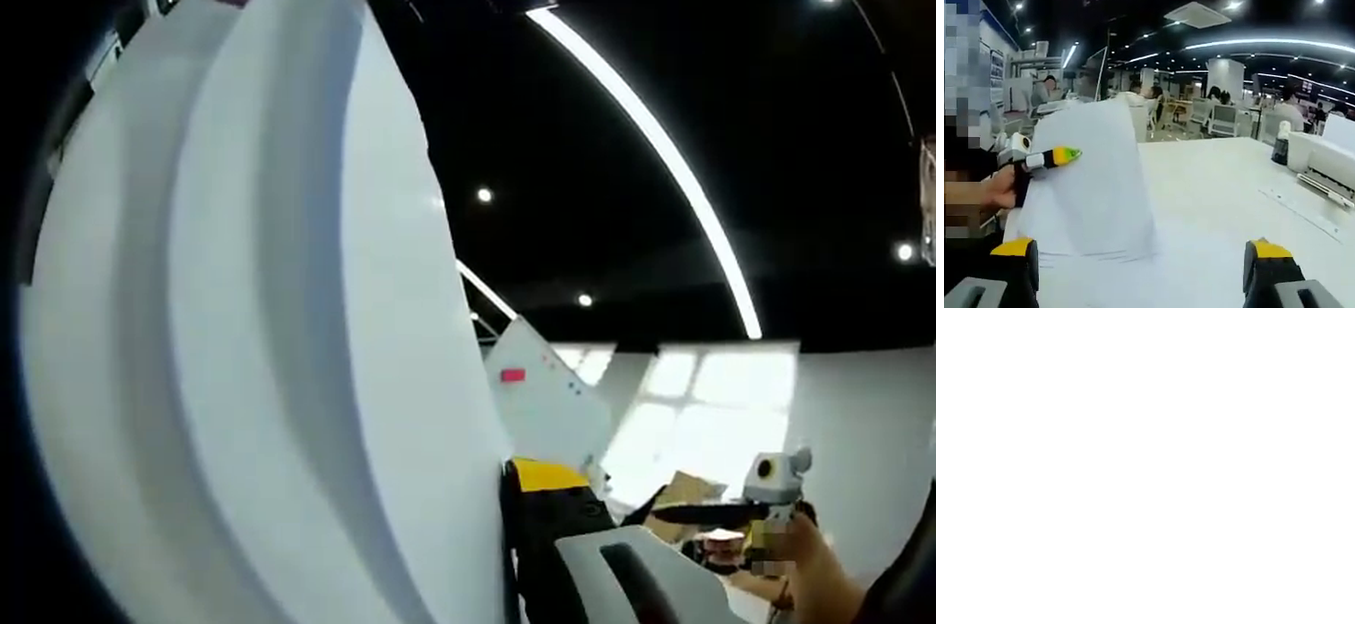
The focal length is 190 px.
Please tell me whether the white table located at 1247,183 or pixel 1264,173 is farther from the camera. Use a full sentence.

From the camera's viewpoint, the farther of the white table located at 1247,183 and pixel 1264,173 is pixel 1264,173.

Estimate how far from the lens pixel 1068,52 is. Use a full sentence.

The camera sees pixel 1068,52 at a depth of 12.7 feet.

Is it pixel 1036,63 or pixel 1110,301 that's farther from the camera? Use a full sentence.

Comparing pixel 1110,301 and pixel 1036,63, the more distant object is pixel 1036,63.

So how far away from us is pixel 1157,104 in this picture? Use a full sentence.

From the viewpoint of this photo, pixel 1157,104 is 8.8 feet away.

